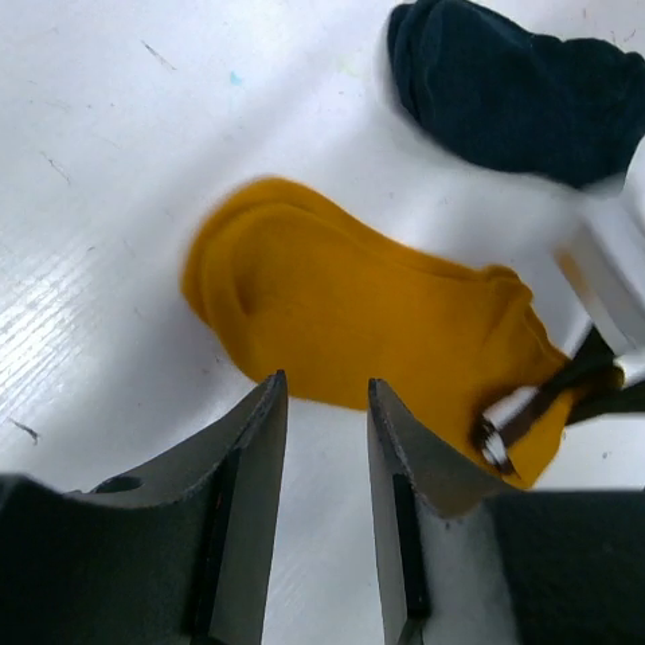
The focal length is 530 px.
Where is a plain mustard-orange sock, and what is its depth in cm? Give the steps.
Position in the image: (305, 294)
Edge pixels: (338, 405), (402, 246)
Size in the image = √((402 − 338)² + (405 − 246)²) = 171 px
Actual size ≈ 8.6 cm
Depth = focal length × actual size ÷ size in the image = 530 × 8.6 ÷ 171 = 26.7 cm
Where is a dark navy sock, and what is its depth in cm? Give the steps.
Position in the image: (515, 100)
Edge pixels: (494, 168), (533, 34)
Size in the image = √((533 − 494)² + (168 − 34)²) = 140 px
Actual size ≈ 8.0 cm
Depth = focal length × actual size ÷ size in the image = 530 × 8.0 ÷ 140 = 30.3 cm
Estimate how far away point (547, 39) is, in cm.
29.7
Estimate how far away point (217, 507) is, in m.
0.07
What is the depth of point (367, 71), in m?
0.27
